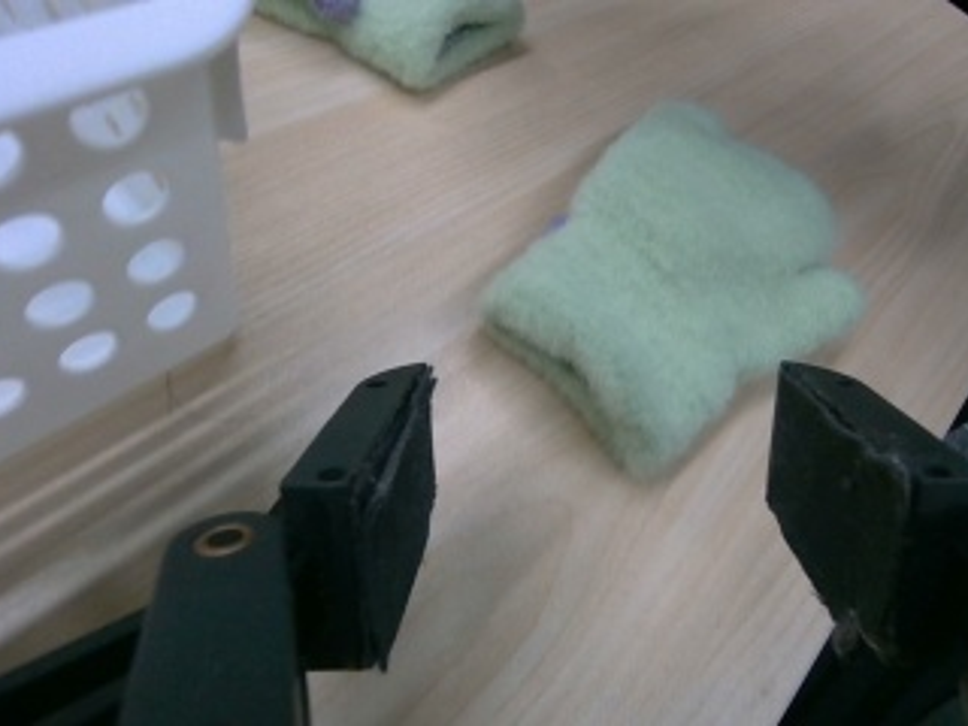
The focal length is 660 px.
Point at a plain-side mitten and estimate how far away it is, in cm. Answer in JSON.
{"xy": [679, 279], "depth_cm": 16.9}
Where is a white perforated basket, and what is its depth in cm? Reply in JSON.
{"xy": [62, 228], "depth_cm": 8.8}
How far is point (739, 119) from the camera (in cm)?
24.6
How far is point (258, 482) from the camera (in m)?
0.131
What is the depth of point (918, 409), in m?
0.193
